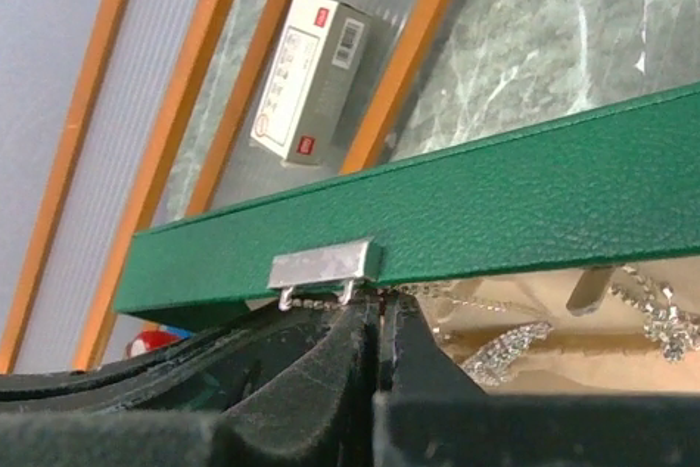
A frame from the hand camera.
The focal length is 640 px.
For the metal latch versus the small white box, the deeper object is the small white box.
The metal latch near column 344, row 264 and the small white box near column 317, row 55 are thirty-one centimetres apart.
